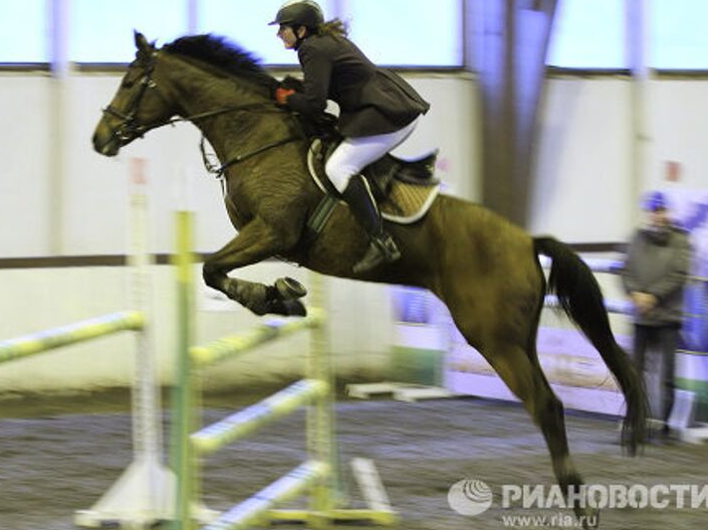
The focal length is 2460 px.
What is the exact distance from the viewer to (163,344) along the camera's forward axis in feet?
59.2

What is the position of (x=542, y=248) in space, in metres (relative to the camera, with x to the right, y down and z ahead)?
(0.82, -0.07, 10.78)

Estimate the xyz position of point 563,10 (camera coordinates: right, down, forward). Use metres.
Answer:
(1.81, -2.21, 21.36)

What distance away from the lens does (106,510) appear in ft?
33.7

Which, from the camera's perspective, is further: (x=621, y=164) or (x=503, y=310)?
(x=621, y=164)

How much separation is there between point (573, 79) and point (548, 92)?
307 mm

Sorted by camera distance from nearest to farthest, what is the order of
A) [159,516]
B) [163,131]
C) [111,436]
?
[159,516], [111,436], [163,131]

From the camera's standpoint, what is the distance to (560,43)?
21470 mm

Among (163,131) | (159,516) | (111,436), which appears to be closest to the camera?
(159,516)

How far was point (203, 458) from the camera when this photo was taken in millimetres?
13625

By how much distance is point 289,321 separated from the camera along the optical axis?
397 inches

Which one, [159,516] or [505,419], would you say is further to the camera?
[505,419]

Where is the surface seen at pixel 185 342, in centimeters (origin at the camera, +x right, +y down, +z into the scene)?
(-55, 25, 801)

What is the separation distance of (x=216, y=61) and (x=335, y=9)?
9.08 metres

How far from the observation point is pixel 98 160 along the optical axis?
19.2 metres

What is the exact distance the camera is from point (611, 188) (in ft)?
71.6

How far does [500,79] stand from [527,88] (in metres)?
0.25

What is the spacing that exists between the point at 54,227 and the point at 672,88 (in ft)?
19.7

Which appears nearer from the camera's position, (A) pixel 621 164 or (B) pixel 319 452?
(B) pixel 319 452

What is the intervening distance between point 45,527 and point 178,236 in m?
2.95

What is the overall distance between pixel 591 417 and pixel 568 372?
0.33 meters

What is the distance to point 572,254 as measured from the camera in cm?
1078

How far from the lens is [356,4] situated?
67.0 feet
